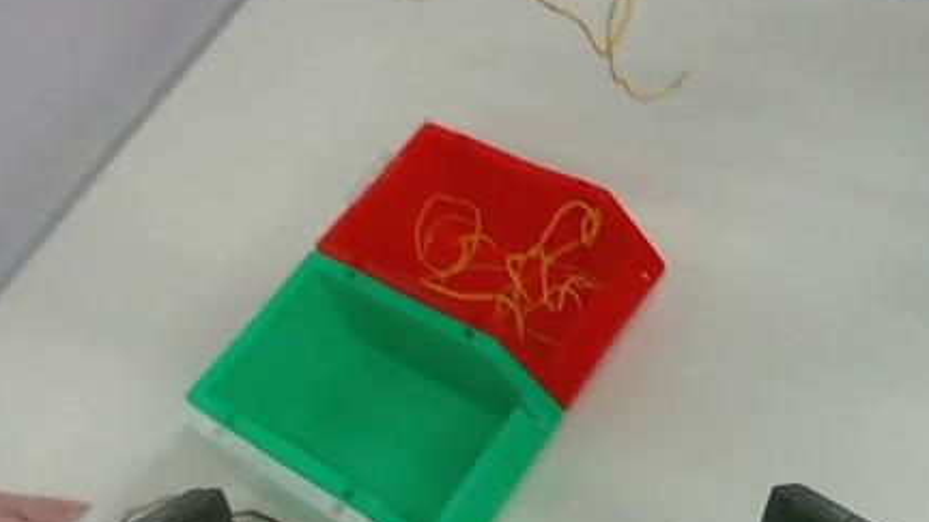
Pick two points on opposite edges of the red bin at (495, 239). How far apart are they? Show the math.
Real span ≈ 18.3 cm
Opposite edges: (385, 171), (624, 324)
Apparent span = √((624 − 385)² + (324 − 171)²) = 284 px
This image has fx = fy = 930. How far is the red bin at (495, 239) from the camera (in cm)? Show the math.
Depth = focal length × real span ÷ apparent span = 930 × 18.3 ÷ 284 = 59.9 cm
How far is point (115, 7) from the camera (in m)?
0.750
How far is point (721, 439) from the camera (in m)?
0.555
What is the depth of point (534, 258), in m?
0.605
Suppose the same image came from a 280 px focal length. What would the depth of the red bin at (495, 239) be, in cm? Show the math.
Depth = focal length × real span ÷ apparent span = 280 × 18.3 ÷ 284 = 18.0 cm
